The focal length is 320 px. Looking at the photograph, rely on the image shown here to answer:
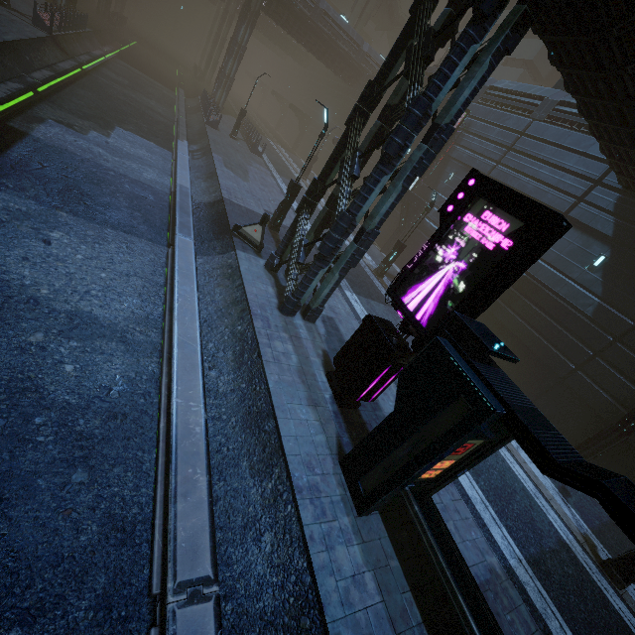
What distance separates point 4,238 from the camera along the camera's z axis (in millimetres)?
7836

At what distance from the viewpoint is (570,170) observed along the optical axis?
16797 mm

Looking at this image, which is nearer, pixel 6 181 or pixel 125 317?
pixel 125 317

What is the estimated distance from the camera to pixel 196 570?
4445 mm

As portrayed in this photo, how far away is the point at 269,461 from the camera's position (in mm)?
6344

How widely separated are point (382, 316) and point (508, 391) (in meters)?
9.94

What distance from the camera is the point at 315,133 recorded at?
1704 inches

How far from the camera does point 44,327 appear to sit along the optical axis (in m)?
6.67

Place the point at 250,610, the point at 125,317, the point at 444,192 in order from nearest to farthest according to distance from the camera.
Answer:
1. the point at 250,610
2. the point at 125,317
3. the point at 444,192

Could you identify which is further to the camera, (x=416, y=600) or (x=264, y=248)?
(x=264, y=248)

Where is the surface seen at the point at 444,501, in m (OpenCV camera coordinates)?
(3.11, 4.49, 7.74)

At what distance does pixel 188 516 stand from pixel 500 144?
25.2 metres

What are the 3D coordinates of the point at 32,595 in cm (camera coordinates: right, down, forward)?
(-357, 348, 397)

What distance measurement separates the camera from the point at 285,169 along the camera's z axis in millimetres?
30938

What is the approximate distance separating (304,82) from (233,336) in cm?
5702

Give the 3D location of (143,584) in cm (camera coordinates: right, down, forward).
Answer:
(-252, 386, 459)

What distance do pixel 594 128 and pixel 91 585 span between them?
18.3 metres

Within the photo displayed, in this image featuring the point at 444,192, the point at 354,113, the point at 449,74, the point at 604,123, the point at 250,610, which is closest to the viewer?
the point at 250,610

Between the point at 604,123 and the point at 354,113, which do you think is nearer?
the point at 354,113

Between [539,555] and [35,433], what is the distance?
455 inches

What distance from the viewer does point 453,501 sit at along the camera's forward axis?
26.0 feet

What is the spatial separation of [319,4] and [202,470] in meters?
42.5

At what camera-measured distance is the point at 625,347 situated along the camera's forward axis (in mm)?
13516
